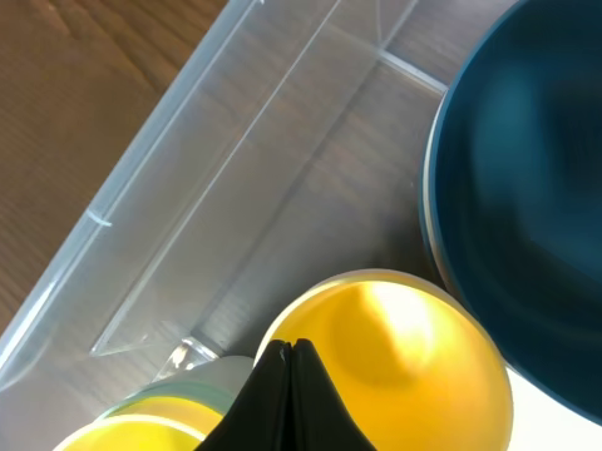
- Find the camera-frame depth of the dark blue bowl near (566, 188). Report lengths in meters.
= 0.202
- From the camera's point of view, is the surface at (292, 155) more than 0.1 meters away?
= Yep.
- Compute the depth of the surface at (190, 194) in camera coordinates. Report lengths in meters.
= 0.152
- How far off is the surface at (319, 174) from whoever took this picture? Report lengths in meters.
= 0.243
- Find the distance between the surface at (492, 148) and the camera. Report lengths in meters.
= 0.201
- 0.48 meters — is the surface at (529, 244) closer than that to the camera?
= Yep.
